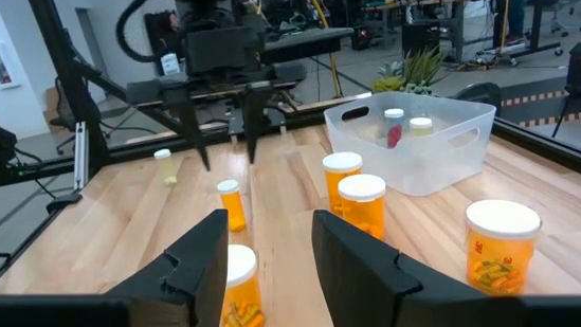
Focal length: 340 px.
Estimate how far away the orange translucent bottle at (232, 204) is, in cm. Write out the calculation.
Physical span ≈ 6.7 cm
Edge pixels: (226, 180), (240, 230)
Apparent span = sqrt((240 - 226)^2 + (230 - 180)^2) = 52 px
Distance from the camera = focal length * physical span / apparent span = 340 * 6.7 / 52 = 43.8 cm
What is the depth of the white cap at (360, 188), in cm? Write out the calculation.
Physical span ≈ 4.4 cm
Edge pixels: (339, 188), (385, 188)
Apparent span = 385 - 339 = 46 px
Distance from the camera = focal length * physical span / apparent span = 340 * 4.4 / 46 = 32.5 cm
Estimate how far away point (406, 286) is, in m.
0.060
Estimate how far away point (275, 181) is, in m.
0.535
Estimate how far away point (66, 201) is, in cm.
61.1
